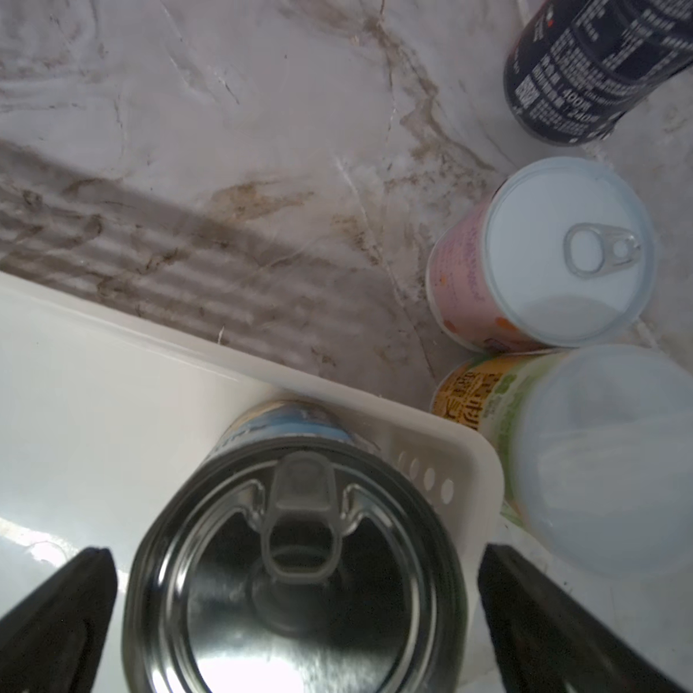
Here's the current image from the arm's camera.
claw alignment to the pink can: right: 0.098 m, then up: 0.041 m
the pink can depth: 0.161 m
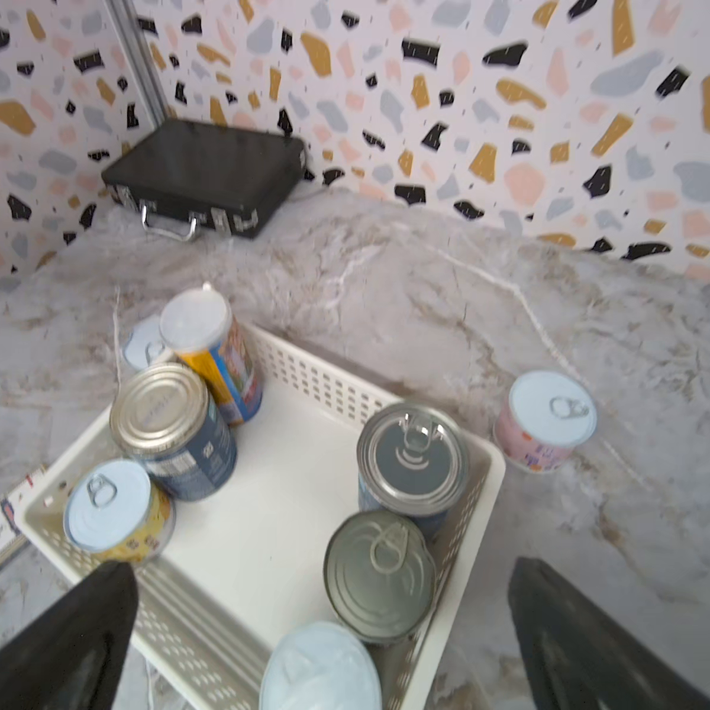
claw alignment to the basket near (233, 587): left: 0.085 m, then down: 0.250 m
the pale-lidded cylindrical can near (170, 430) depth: 0.331 m
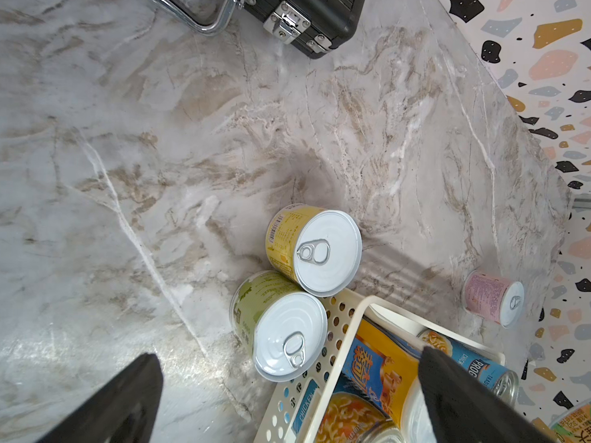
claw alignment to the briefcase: right: 0.011 m, then up: 0.130 m
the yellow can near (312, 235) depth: 0.234 m
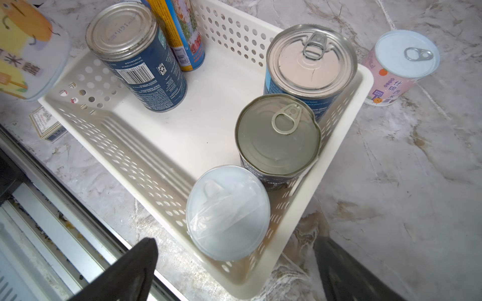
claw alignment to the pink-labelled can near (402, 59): right: 0.213 m, then up: 0.088 m
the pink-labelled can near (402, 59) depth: 0.220 m
